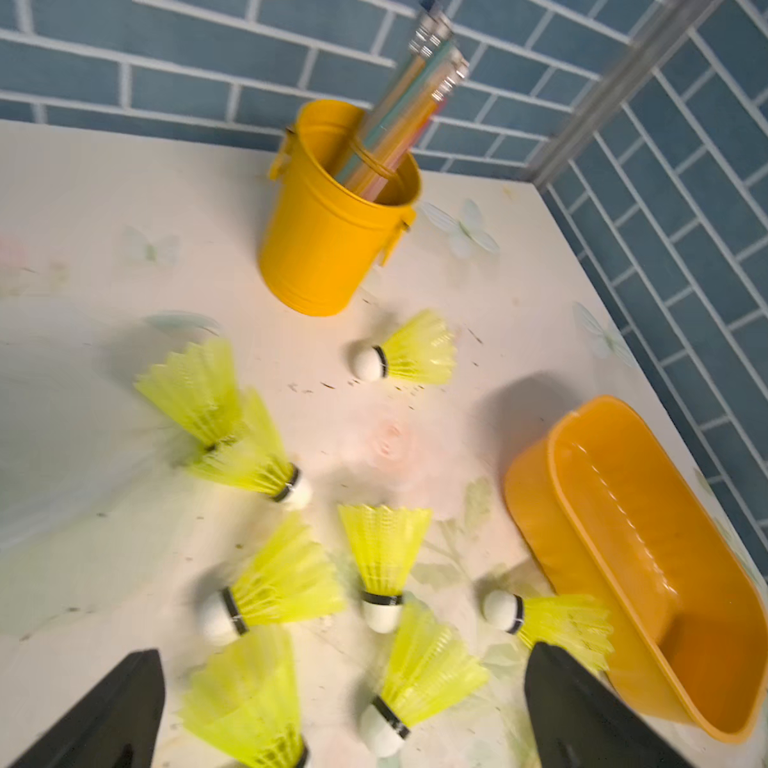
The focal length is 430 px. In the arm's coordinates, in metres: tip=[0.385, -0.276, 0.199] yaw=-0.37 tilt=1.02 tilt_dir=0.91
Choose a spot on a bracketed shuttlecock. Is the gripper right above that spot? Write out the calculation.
Bracketed shuttlecock: at (239, 702)
Spot straight below the gripper: (202, 651)
Gap right in the image ≈ 0.016 m
Gap up in the image ≈ -0.021 m
Image right, in the arm's axes = (cos(yaw), sin(yaw)) = (cos(-0.37), sin(-0.37)) = (0.932, -0.362)
Image up, in the arm's axes = (-sin(yaw), cos(yaw)) = (0.362, 0.932)
Move = gap right × image right + gap up × image up = 0.016 × (0.932, -0.362) + (-0.021) × (0.362, 0.932) = (0.007, -0.025) m
New position = tip + move = (0.385, -0.276) + (0.007, -0.025) = (0.392, -0.301) m
Length of the move = √(0.007² + (-0.025)²) = 0.026 m
Lined up (within 0.02 m)? 0.026 ≥ 0.02, so no
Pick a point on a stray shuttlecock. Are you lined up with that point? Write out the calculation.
Stray shuttlecock: at (287, 587)
Spot straight below the gripper: (202, 651)
Gap right in the image ≈ 0.036 m
Gap up in the image ≈ 0.030 m
Image right, in the arm's axes = (cos(yaw), sin(yaw)) = (cos(-0.37), sin(-0.37)) = (0.932, -0.362)
Image up, in the arm's axes = (-sin(yaw), cos(yaw)) = (0.362, 0.932)
Move = gap right × image right + gap up × image up = 0.036 × (0.932, -0.362) + 0.030 × (0.362, 0.932) = (0.044, 0.015) m
New position = tip + move = (0.385, -0.276) + (0.044, 0.015) = (0.429, -0.261) m
Length of the move = √(0.044² + 0.015²) = 0.046 m
Lined up (within 0.02 m)? 0.046 ≥ 0.02, so no
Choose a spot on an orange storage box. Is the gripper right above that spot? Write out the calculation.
Orange storage box: at (623, 537)
Spot straight below the gripper: (202, 651)
Gap right in the image ≈ 0.400 m
Gap up in the image ≈ 0.095 m
Image right, in the arm's axes = (cos(yaw), sin(yaw)) = (cos(-0.37), sin(-0.37)) = (0.932, -0.362)
Image up, in the arm's axes = (-sin(yaw), cos(yaw)) = (0.362, 0.932)
Move = gap right × image right + gap up × image up = 0.400 × (0.932, -0.362) + 0.095 × (0.362, 0.932) = (0.407, -0.056) m
New position = tip + move = (0.385, -0.276) + (0.407, -0.056) = (0.792, -0.332) m
Length of the move = √(0.407² + (-0.056)²) = 0.411 m
Lined up (within 0.02 m)? 0.411 ≥ 0.02, so no
